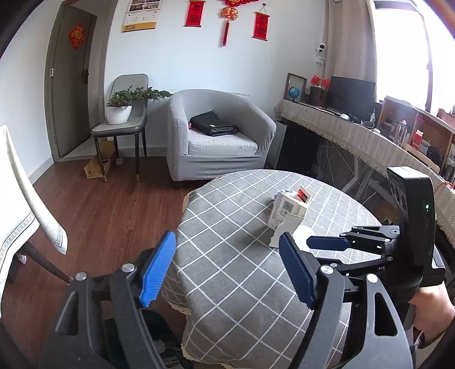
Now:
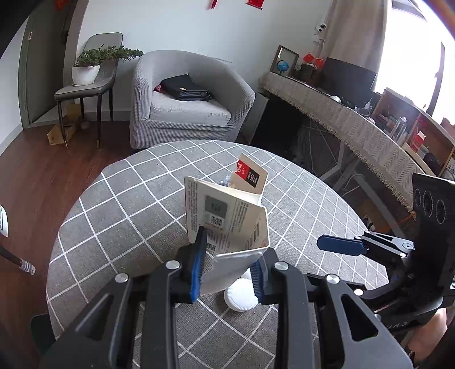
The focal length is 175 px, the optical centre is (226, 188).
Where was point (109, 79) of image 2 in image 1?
[142, 118]
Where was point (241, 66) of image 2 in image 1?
[256, 96]
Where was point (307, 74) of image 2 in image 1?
[316, 96]
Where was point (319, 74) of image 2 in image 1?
[327, 94]
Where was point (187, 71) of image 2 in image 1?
[212, 108]
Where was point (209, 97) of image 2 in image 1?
[235, 131]
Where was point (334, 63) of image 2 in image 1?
[338, 81]
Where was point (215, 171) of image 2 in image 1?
[268, 189]
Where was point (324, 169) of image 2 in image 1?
[344, 182]
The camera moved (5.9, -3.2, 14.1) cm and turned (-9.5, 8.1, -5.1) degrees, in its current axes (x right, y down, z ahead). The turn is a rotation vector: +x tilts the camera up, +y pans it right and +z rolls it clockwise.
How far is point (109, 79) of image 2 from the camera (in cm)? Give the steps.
In image 1: (142, 118)
Lens distortion: too large to triangulate
Depth ≈ 83.4 cm
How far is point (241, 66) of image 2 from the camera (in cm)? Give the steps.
In image 1: (256, 96)
Lens distortion: too large to triangulate
Depth ≈ 125.7 cm
